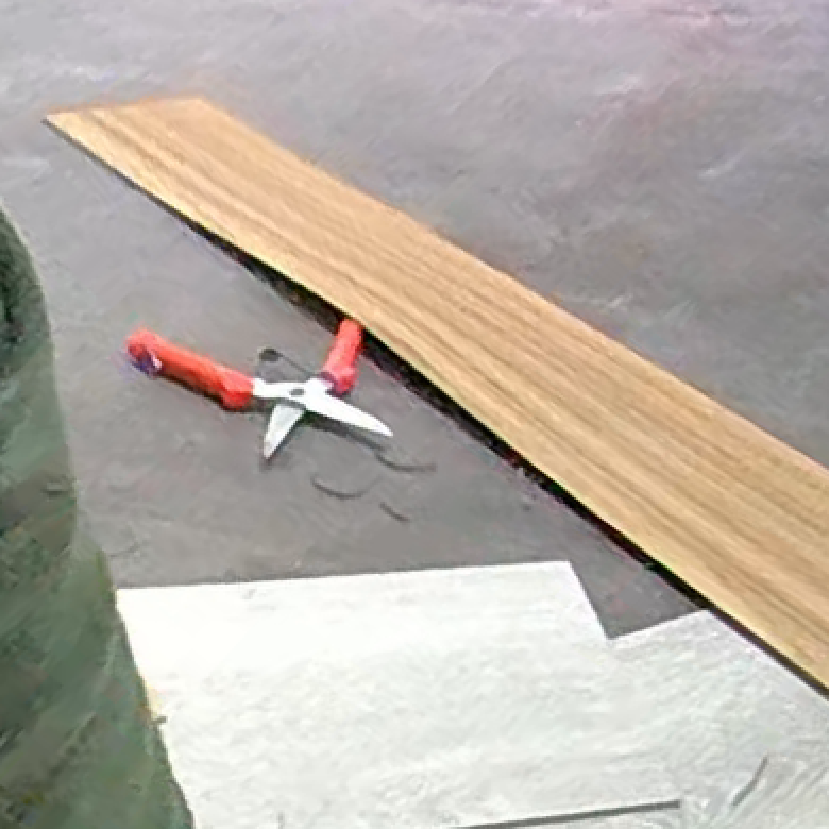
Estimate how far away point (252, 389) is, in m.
0.711
